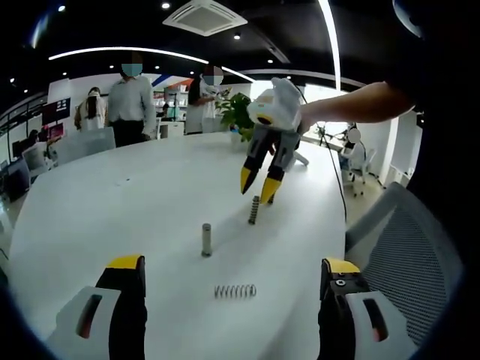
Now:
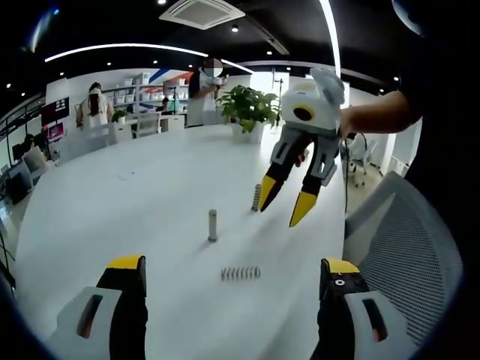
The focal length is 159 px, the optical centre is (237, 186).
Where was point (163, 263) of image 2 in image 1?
[154, 275]
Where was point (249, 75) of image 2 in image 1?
[249, 83]
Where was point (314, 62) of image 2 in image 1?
[314, 71]
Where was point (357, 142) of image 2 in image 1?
[356, 152]
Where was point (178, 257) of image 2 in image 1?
[170, 270]
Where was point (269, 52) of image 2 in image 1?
[270, 61]
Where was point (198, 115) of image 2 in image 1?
[197, 123]
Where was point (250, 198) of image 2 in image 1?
[247, 210]
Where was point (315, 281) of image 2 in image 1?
[314, 297]
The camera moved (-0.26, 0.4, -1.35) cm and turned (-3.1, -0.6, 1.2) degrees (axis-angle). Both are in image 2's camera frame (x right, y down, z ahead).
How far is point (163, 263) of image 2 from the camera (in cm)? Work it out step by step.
Match in image 1: (154, 275)
Lens distortion: too large to triangulate
Estimated depth ~ 19.1 cm
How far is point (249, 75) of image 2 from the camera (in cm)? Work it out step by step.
Match in image 1: (249, 83)
Lens distortion: too large to triangulate
Estimated depth ~ 465.6 cm
